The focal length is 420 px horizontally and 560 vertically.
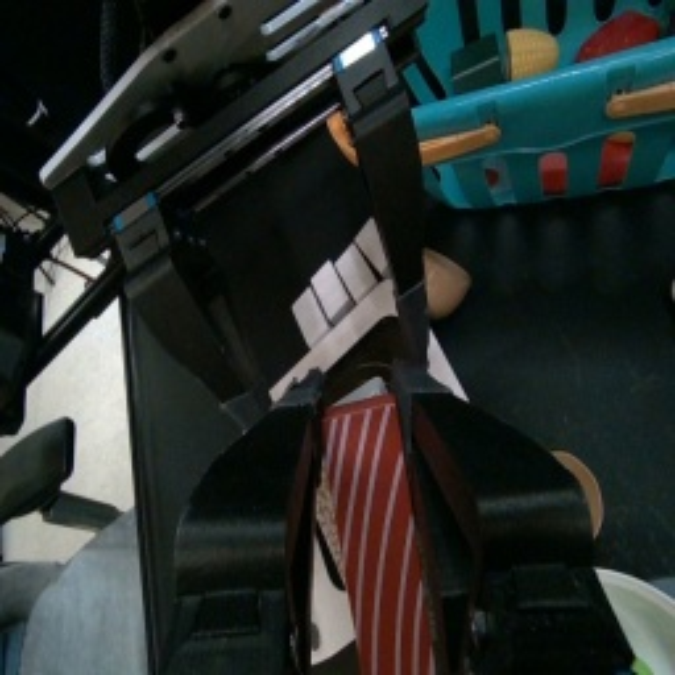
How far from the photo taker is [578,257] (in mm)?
294

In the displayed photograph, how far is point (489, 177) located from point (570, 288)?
0.082 metres

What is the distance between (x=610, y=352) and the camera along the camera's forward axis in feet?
0.880

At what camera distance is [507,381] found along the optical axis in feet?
0.958

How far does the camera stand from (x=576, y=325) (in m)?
0.282

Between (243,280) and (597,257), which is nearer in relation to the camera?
(597,257)

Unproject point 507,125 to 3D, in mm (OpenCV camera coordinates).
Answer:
(86, -80, 210)

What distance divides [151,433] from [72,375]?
5.318ft

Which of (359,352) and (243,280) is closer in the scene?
(359,352)

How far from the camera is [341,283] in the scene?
0.342 m

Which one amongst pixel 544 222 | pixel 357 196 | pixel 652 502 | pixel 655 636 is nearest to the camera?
pixel 655 636

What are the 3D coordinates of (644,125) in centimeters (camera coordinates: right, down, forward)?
(15.5, -8.0, 20.8)

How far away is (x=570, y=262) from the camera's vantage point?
29.6 centimetres

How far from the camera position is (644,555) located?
23.2 cm

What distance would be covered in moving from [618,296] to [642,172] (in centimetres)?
6.0

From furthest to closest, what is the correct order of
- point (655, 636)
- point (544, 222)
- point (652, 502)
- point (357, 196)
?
point (357, 196) → point (544, 222) → point (652, 502) → point (655, 636)

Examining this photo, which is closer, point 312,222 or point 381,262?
point 381,262

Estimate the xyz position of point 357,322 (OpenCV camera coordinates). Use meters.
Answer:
(0.014, -0.007, 0.327)

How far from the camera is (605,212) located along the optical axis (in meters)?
0.294

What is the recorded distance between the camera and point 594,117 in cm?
19.6

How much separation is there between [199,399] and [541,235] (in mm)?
329

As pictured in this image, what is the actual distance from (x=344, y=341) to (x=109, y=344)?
5.453 ft

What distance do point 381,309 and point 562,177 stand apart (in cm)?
14.0
